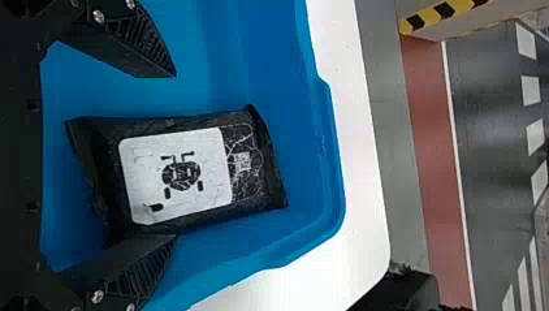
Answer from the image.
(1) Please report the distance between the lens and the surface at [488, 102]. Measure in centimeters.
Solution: 360.5 cm
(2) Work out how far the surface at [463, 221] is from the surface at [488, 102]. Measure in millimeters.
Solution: 1830 mm
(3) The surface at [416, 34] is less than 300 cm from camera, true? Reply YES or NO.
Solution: YES
